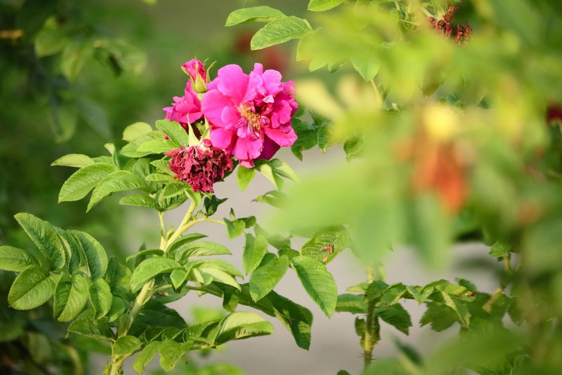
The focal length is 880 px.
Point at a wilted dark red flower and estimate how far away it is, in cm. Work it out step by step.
Location: (199, 165)
Opposite edges: (168, 162), (231, 168)
Span in the image = √((231 - 168)² + (168 - 162)²) = 63 px
Real span ≈ 4.4 cm
Distance from the camera = focal length · real span / span in the image = 880 · 4.4 / 63 = 61.5 cm
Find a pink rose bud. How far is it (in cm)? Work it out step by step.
Location: (197, 75)
Opposite edges: (191, 60), (203, 92)
Span in the image = √((203 - 191)² + (92 - 60)²) = 34 px
Real span ≈ 2.5 cm
Distance from the camera = focal length · real span / span in the image = 880 · 2.5 / 34 = 64.7 cm
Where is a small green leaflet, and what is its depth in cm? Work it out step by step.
Location: (279, 32)
Opposite edges: (250, 43), (308, 22)
Span in the image = √((308 - 250)² + (43 - 22)²) = 62 px
Real span ≈ 4.6 cm
Distance from the camera = focal length · real span / span in the image = 880 · 4.6 / 62 = 65.3 cm
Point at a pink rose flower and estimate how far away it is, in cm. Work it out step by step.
Location: (249, 113)
Opposite edges: (229, 66), (270, 158)
Span in the image = √((270 - 229)² + (158 - 66)²) = 101 px
Real span ≈ 7.1 cm
Distance from the camera = focal length · real span / span in the image = 880 · 7.1 / 101 = 61.9 cm
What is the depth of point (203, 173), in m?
0.608
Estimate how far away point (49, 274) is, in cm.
63.9
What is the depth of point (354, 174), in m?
0.389
